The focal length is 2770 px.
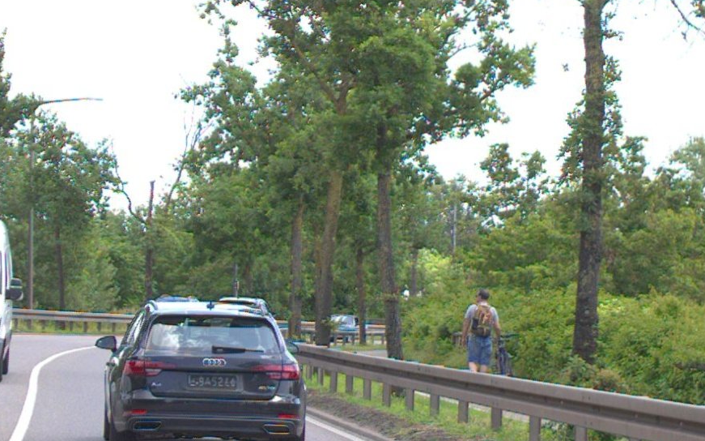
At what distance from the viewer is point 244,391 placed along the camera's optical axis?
78.1ft

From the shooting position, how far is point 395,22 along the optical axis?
3822 cm

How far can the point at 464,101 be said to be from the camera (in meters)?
38.6

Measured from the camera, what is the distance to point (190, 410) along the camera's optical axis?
23.7m

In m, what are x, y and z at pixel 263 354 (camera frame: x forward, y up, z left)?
(23.84, -1.15, 0.76)

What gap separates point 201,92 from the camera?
7161 centimetres

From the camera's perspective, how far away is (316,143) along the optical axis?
201 ft

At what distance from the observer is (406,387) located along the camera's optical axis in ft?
116

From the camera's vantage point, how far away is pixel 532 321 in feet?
169

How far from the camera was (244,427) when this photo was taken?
23769 millimetres
